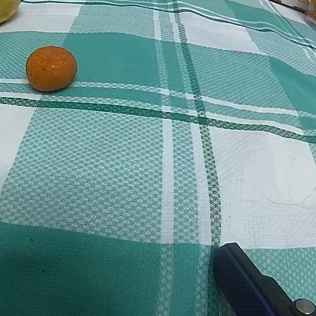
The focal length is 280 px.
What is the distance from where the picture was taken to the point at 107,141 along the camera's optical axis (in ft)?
0.482

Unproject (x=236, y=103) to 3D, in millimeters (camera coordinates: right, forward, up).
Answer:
(55, 189, 37)

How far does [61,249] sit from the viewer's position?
0.106m

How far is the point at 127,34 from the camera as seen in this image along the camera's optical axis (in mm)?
226

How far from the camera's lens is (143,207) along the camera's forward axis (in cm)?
12.6

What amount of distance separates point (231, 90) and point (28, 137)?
142 mm

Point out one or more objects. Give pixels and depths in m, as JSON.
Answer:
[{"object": "checked tablecloth", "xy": [135, 170], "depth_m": 0.138}, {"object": "tangerine", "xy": [51, 68], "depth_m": 0.151}]

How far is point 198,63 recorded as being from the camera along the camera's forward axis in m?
0.214

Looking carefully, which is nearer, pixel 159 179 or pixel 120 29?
pixel 159 179

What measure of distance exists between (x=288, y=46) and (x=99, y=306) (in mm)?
312

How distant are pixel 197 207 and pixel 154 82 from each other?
94 millimetres

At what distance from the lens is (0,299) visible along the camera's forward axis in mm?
87

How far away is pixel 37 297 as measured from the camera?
0.298ft

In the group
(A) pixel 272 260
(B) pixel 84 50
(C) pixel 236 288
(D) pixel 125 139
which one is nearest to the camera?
(C) pixel 236 288

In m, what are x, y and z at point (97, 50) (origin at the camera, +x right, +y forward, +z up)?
(-0.044, 0.203, 0.083)

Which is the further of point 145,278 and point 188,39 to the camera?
point 188,39

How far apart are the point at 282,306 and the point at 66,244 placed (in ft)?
0.278

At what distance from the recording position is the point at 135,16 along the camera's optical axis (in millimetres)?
256
